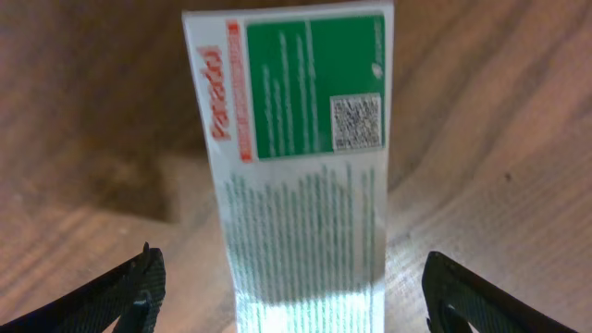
Which lies at the greater depth: pixel (58,37) or pixel (137,245)? Tell me briefly. Checking pixel (58,37) against pixel (137,245), the farther from the camera turns out to be pixel (137,245).
Give me the depth of pixel (21,215). Tell me briefly. The range from the camera to pixel (21,215) is 10.8 centimeters.
i need the depth for pixel (246,153)
Tell me briefly. Relative to the camera, pixel (246,153) sits at a depth of 7.7 centimeters.
